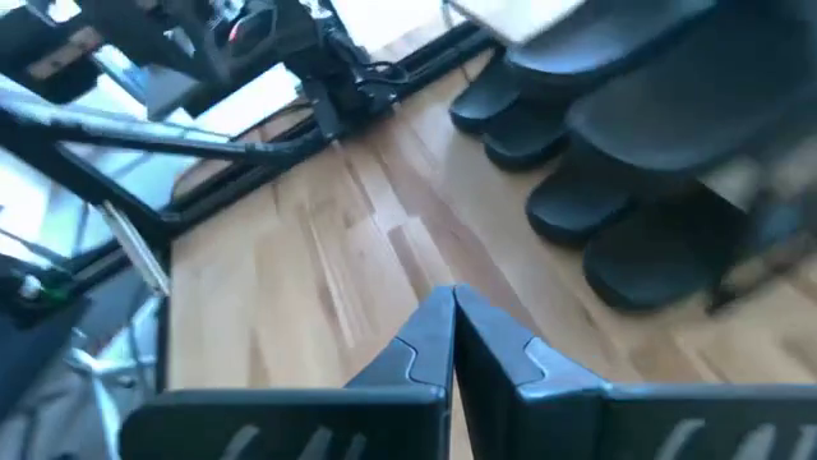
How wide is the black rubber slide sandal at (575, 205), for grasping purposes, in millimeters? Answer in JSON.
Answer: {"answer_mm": 78}
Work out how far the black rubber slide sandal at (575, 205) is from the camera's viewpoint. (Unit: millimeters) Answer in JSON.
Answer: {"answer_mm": 393}
